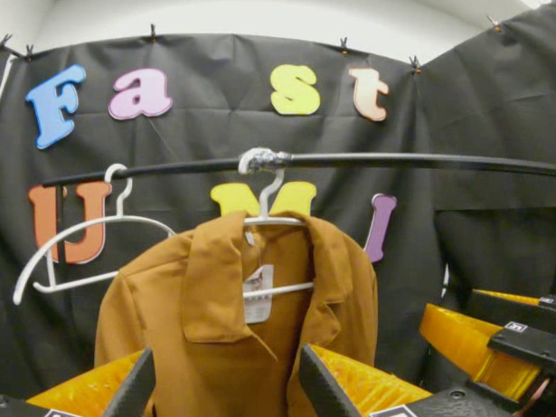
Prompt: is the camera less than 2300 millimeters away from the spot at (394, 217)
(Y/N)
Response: Y

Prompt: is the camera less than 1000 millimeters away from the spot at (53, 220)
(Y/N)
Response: Y

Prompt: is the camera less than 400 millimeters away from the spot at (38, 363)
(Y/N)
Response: N

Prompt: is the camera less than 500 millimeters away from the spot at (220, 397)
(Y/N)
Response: Y

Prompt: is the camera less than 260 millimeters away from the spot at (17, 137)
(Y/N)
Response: N

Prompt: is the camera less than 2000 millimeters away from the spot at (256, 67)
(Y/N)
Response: Y

